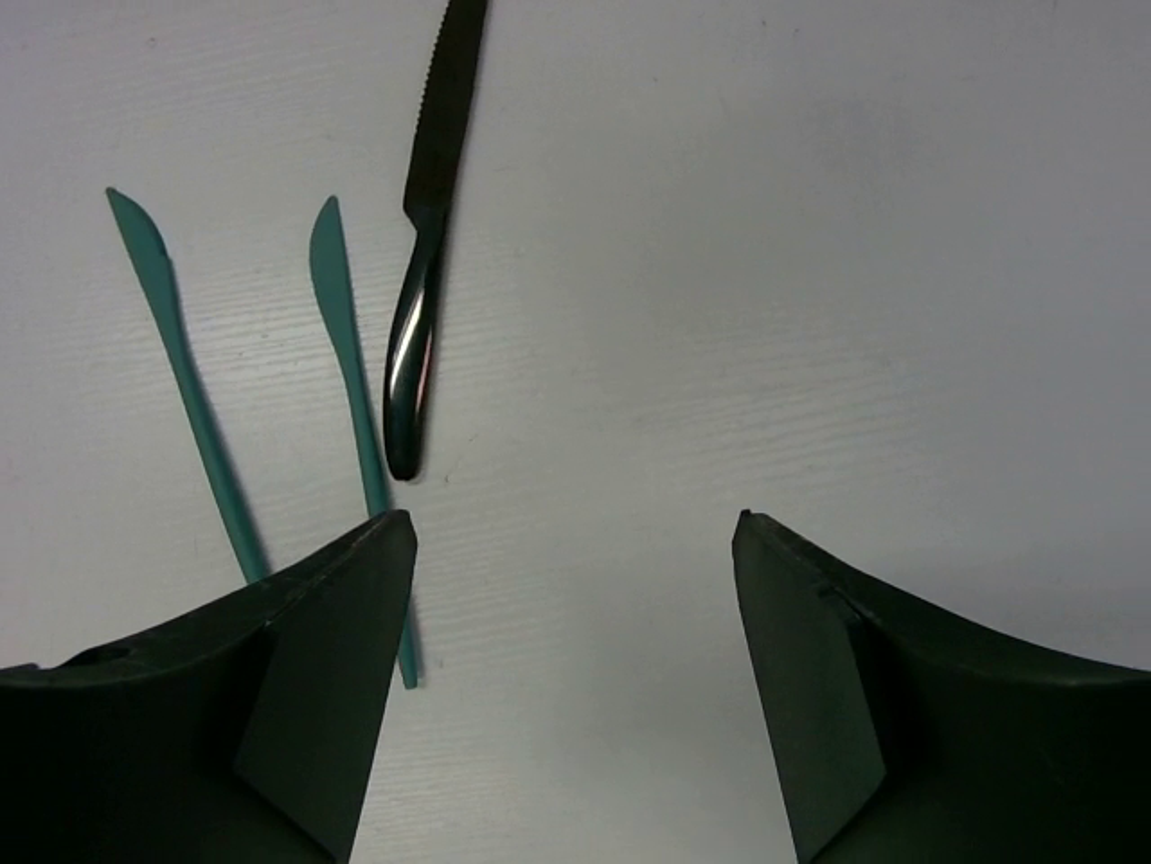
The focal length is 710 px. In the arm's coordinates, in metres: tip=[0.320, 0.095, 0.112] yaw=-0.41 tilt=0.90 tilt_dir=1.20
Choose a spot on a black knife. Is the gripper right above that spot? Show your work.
Black knife: at (441, 130)
Going straight down, the gripper lands at: (589, 498)
Offset right in the image ≈ -0.055 m
Offset up in the image ≈ 0.140 m
Image right, in the arm's axes = (cos(yaw), sin(yaw)) = (cos(-0.41), sin(-0.41)) = (0.917, -0.399)
Image up, in the arm's axes = (-sin(yaw), cos(yaw)) = (0.399, 0.917)
Move = offset right × image right + offset up × image up = -0.055 × (0.917, -0.399) + 0.140 × (0.399, 0.917) = (0.005, 0.150) m
Goal = tip + move = (0.320, 0.095) + (0.005, 0.150) = (0.325, 0.245) m
Length of the move = √(0.005² + 0.150²) = 0.150 m
Lined up (within 0.02 m)? 0.150 ≥ 0.02, so no
